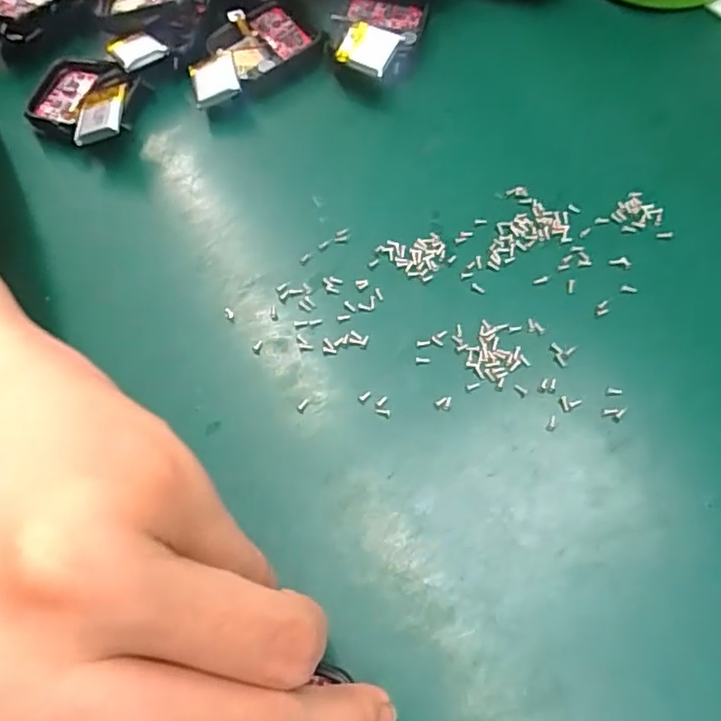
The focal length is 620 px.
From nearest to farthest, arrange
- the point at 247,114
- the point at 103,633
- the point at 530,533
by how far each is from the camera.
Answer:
the point at 103,633, the point at 530,533, the point at 247,114

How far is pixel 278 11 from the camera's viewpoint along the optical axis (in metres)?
0.26

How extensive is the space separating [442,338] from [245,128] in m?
0.12

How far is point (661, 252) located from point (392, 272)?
89mm

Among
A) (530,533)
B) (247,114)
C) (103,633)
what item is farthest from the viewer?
(247,114)

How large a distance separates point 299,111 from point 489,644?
0.21 metres

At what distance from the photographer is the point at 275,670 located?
4.14 inches

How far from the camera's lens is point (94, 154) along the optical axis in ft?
0.82

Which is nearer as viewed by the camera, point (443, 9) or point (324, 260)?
point (324, 260)

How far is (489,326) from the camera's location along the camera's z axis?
0.651 feet

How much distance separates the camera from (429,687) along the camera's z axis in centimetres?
15.4

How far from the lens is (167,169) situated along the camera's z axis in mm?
252

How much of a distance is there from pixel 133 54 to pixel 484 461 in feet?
0.69

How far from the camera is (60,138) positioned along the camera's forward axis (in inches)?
9.81

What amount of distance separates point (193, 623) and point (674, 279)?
182mm

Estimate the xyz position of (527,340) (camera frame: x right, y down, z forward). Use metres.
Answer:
(0.052, -0.006, 0.196)

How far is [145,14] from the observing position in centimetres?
25.6

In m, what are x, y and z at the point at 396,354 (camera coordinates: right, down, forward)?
(0.011, -0.002, 0.197)

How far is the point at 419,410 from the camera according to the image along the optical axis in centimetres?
18.9

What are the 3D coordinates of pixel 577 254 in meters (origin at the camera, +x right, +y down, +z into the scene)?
(0.072, -0.035, 0.210)

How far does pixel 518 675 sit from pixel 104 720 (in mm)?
106

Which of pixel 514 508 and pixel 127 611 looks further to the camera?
pixel 514 508

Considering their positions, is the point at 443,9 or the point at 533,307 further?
the point at 443,9
